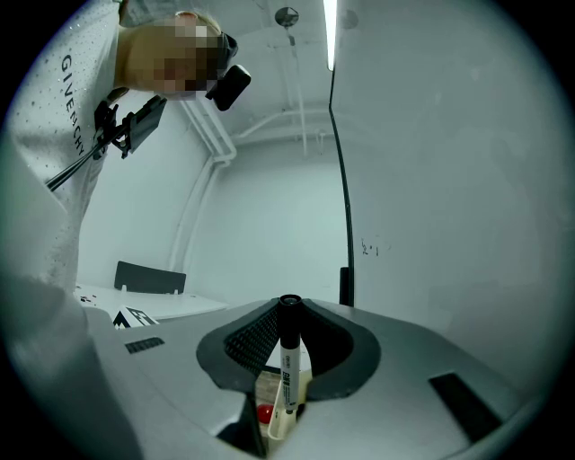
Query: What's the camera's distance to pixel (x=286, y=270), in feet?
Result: 5.0
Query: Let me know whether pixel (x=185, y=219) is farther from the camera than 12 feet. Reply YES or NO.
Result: NO
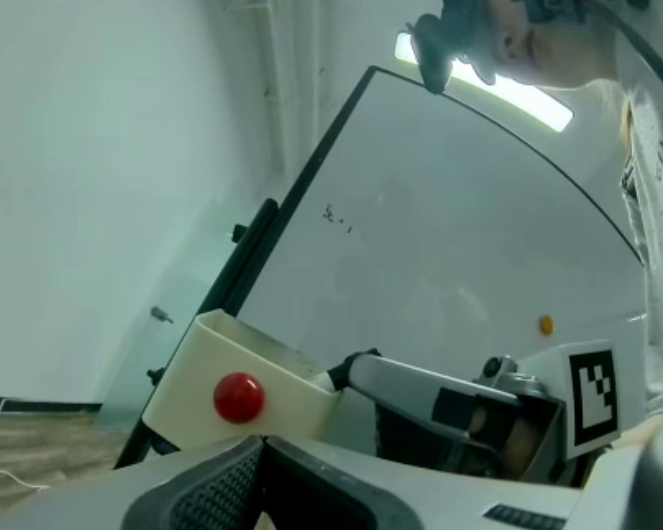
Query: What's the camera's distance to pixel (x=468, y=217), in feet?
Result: 1.4
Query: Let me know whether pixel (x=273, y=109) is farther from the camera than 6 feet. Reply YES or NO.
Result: YES
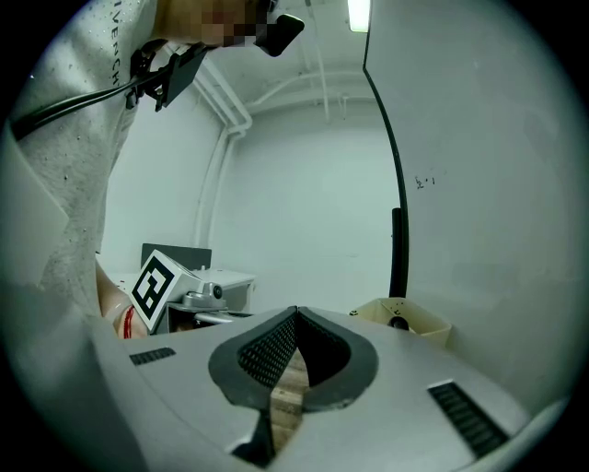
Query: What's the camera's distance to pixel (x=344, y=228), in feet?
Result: 5.0
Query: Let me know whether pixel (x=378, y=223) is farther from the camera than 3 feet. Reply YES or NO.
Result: YES
